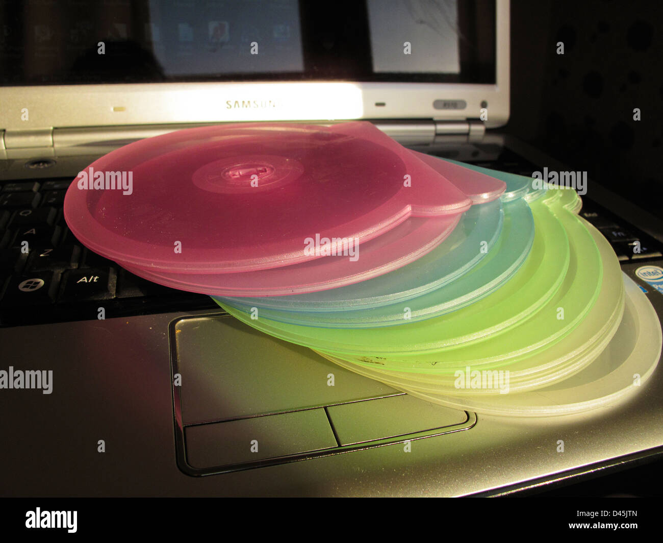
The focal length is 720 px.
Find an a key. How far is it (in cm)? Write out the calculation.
Location: (88, 284)
Opposite edges: (64, 287), (116, 280)
Span in pixels = √((116 − 64)² + (287 − 280)²) = 52 px
Physical span ≈ 1.6 cm
Distance from the camera = focal length × physical span ÷ span in pixels = 720 × 1.6 ÷ 52 = 22.2 cm
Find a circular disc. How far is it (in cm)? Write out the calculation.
Location: (250, 194)
Opposite edges: (64, 211), (452, 184)
Span in pixels = √((452 − 64)² + (211 − 184)²) = 389 px
Physical span ≈ 12.1 cm
Distance from the camera = focal length × physical span ÷ span in pixels = 720 × 12.1 ÷ 389 = 22.4 cm
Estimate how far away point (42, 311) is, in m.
0.21
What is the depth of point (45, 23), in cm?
28.6
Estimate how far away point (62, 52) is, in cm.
29.1
